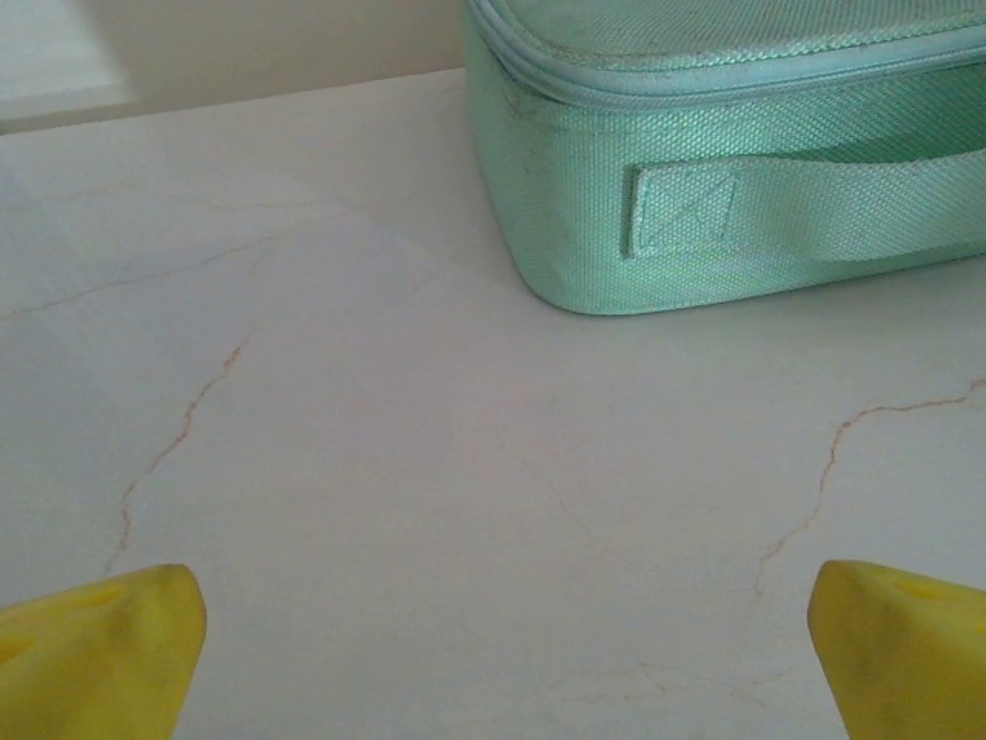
<question>How far do I need to slide sideways to line up with the green pouch (metres)? A rough figure will do. Format: JSON Positive means right.</question>
<answer>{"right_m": 0.05}</answer>
<question>How far to go forward till I'm level with the green pouch (metres)? A rough figure will do. Format: JSON</question>
<answer>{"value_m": 0.11}</answer>
<question>Operator here: in the gripper camera, should I jog up or down to aim at the green pouch? Format: JSON</question>
<answer>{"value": "up"}</answer>
